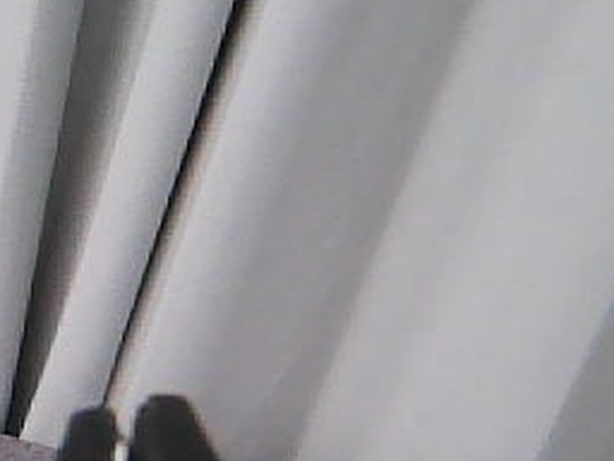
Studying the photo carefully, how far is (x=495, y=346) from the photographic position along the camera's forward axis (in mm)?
672

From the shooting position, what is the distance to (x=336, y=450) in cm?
73.2

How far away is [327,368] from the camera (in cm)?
71.6

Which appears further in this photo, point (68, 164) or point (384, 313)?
point (384, 313)

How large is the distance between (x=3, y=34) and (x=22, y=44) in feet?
0.040

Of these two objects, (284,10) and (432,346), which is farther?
(432,346)

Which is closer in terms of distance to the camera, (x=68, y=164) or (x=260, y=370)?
(x=68, y=164)

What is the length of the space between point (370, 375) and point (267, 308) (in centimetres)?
7.9

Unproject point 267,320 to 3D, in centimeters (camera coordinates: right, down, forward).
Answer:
(-2.3, 5.1, 67.9)

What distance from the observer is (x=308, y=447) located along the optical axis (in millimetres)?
739

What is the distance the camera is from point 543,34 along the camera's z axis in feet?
2.027

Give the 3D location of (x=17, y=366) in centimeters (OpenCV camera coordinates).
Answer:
(-17.0, 8.1, 68.9)

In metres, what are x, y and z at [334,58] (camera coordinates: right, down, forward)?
(0.014, -0.088, 0.609)

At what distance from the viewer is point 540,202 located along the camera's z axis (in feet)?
2.101

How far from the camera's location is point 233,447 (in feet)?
2.359

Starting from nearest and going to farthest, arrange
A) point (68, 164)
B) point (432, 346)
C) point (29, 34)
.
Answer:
point (29, 34) → point (68, 164) → point (432, 346)

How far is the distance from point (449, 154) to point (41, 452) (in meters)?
0.285

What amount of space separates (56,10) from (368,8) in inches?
6.23

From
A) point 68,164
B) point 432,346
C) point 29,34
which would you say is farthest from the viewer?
point 432,346

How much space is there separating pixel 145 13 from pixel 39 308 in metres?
0.191

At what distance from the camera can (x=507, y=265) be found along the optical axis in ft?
2.153

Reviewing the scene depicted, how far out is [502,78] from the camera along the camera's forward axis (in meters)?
0.632

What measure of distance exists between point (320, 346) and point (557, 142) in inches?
7.16
